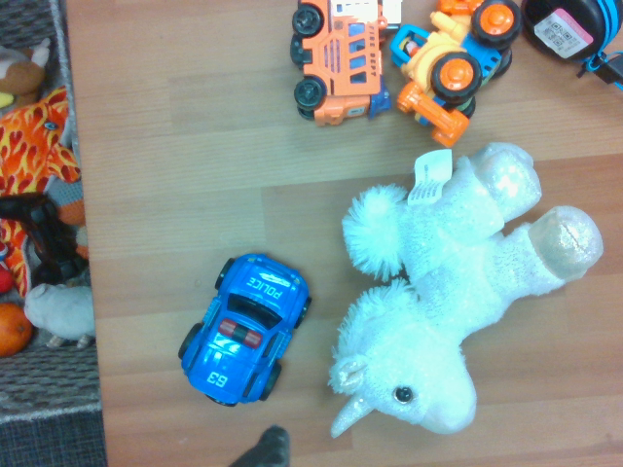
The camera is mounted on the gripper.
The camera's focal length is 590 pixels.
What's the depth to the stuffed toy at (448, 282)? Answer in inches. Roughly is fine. 14 inches
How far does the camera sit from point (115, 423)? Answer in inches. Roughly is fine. 17 inches
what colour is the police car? blue
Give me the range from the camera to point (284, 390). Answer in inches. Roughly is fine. 17 inches
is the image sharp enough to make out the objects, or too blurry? a bit soft, but clear enough
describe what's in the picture A top-down view of a wood-look surface with a white plush unicorn, a blue toy police car, orange toy vehicles and a round black item with a blue cord, plus a grey bin of assorted toys on the left.
